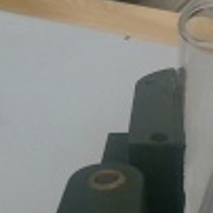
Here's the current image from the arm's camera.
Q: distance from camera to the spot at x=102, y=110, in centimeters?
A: Around 34.9 centimeters.
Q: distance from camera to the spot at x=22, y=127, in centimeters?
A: Around 34.3 centimeters.
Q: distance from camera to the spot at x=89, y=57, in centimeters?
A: Around 40.9 centimeters.
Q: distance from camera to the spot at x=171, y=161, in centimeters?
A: Around 7.8 centimeters.
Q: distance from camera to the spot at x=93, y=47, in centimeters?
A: Around 42.4 centimeters.
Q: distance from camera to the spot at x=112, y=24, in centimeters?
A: Around 49.9 centimeters.
